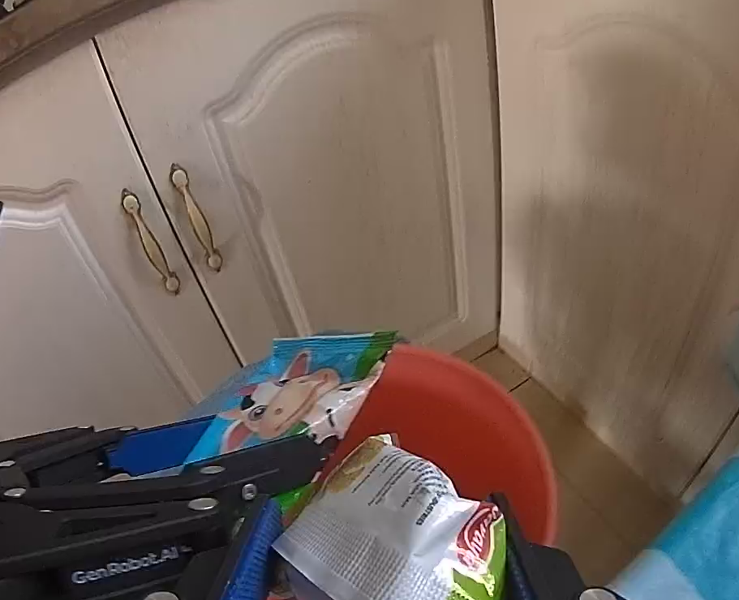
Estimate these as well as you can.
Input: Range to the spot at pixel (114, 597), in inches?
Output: 3.4 inches
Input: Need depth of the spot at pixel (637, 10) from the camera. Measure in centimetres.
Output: 34.6 centimetres
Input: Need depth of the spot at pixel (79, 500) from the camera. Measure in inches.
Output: 4.2 inches
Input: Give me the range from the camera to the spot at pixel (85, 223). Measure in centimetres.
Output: 42.3 centimetres
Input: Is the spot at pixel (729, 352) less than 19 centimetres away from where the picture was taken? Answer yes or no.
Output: no
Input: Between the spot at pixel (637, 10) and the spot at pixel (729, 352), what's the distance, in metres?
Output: 0.332 metres
